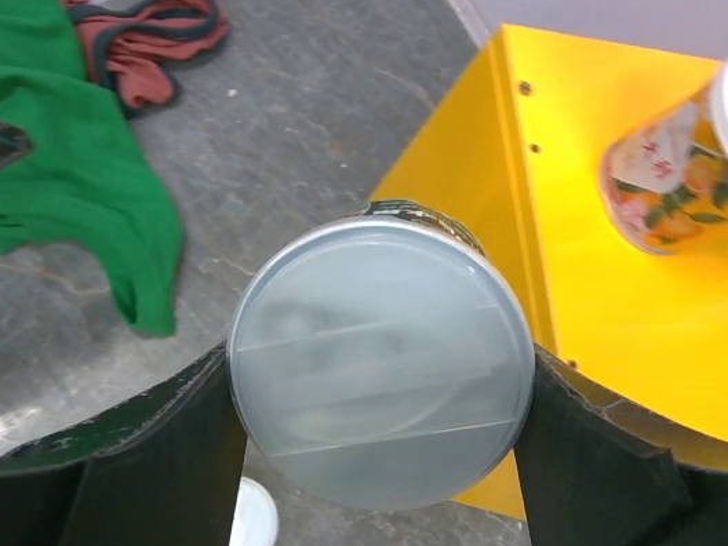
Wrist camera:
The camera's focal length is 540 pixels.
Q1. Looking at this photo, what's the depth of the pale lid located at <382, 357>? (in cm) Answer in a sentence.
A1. The pale lid located at <382, 357> sits 11.9 cm from the camera.

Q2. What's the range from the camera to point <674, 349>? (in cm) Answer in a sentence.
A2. The z-distance from the camera to point <674, 349> is 24.3 cm.

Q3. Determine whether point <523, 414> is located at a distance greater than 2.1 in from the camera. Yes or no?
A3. yes

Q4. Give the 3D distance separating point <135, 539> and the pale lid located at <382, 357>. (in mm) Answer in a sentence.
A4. Point <135, 539> and the pale lid located at <382, 357> are 59 mm apart.

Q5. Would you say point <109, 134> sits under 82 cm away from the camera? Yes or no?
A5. yes

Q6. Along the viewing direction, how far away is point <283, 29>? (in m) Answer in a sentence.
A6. Point <283, 29> has a depth from the camera of 0.643 m.

